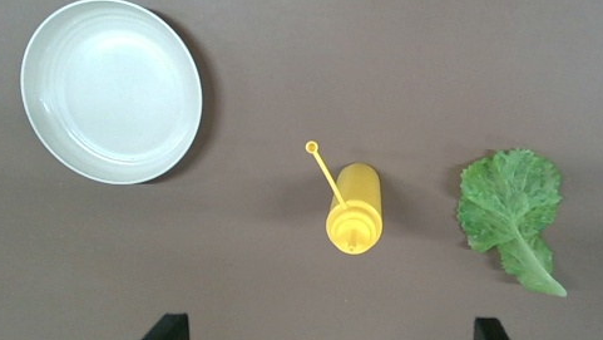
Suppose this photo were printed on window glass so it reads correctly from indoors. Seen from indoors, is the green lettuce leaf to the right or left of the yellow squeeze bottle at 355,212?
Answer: Right.
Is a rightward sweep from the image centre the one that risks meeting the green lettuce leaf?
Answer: Yes.
